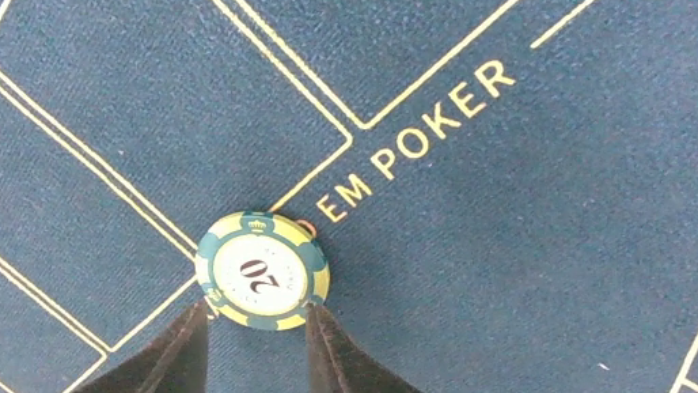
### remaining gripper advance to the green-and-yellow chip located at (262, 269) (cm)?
1.3 centimetres

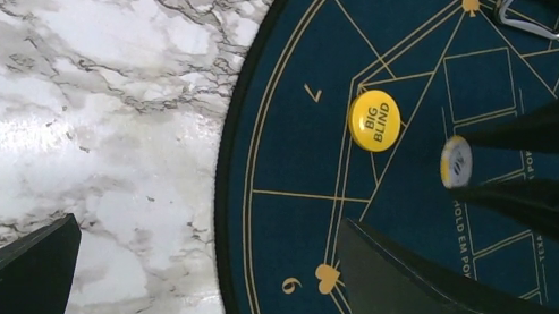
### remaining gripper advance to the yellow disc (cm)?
19.0 centimetres

